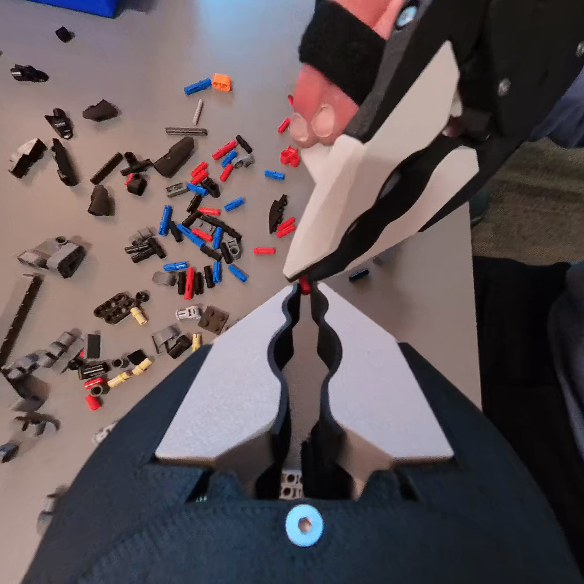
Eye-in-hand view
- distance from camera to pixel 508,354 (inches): 12
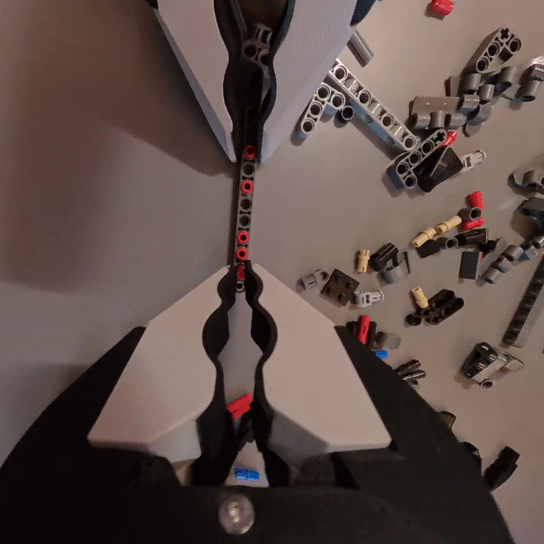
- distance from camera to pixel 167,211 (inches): 6
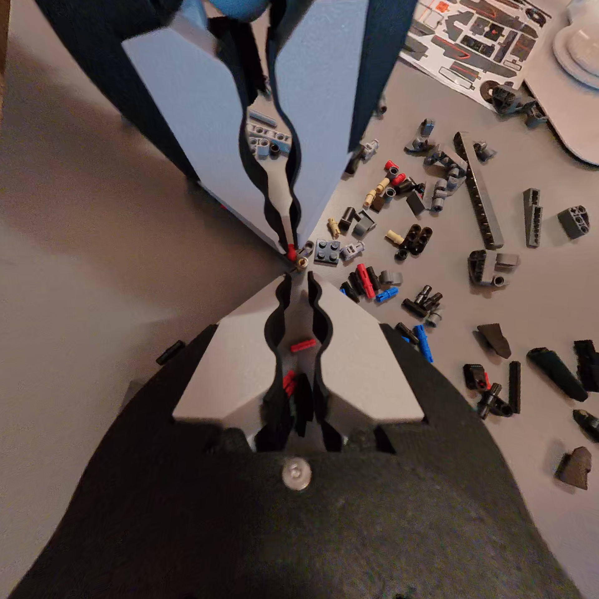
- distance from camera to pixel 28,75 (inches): 7
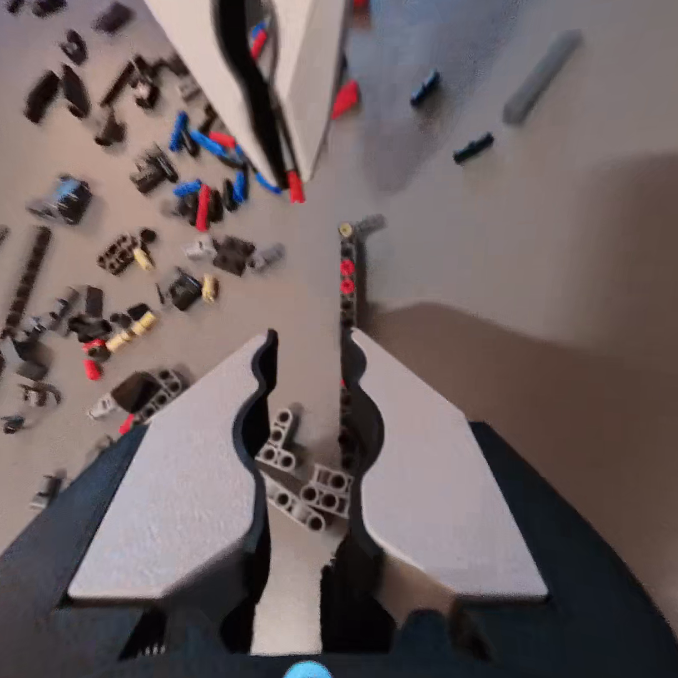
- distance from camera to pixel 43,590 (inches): 2
